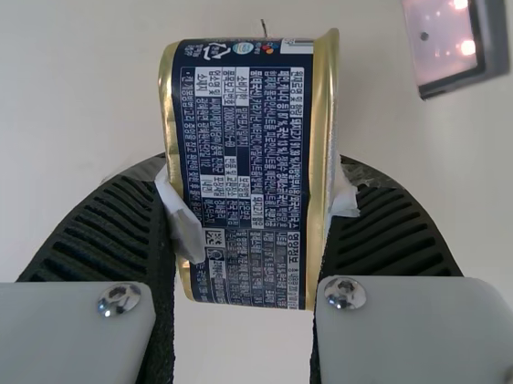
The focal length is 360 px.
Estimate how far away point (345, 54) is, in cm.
18.0
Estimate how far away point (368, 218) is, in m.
0.092
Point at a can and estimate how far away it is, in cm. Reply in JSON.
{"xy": [244, 247], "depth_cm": 10.4}
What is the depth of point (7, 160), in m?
0.180
